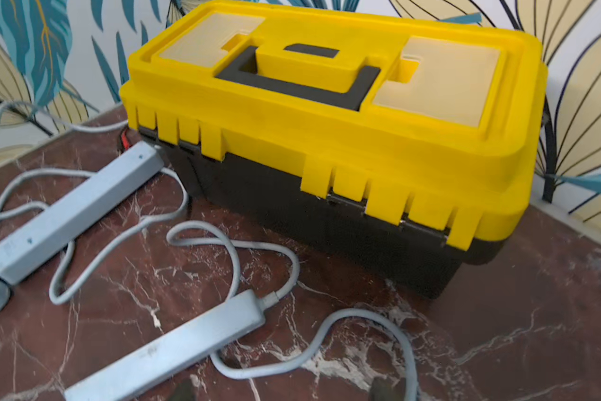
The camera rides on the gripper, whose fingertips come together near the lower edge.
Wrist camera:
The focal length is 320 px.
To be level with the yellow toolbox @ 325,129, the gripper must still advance 0.161m.
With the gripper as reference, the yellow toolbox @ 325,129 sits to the right.
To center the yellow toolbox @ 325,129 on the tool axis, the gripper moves 0.029m to the right and 0.036m up.
